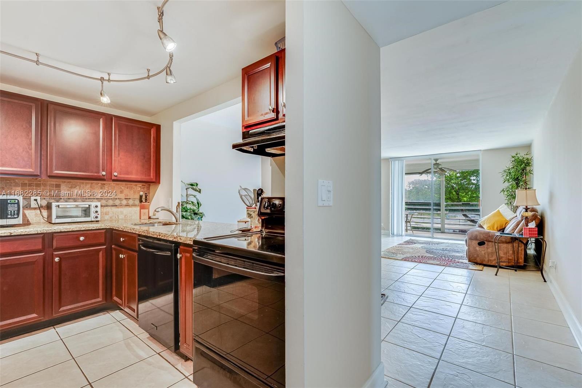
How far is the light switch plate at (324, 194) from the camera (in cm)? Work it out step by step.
Opposite edges: (325, 180), (325, 206)
True size ≈ 11.9 cm
Apparent size = 206 - 180 = 26 px
Focal length ≈ 270 px
Distance from the camera = focal length × true size / apparent size = 270 × 11.9 / 26 = 123.6 cm
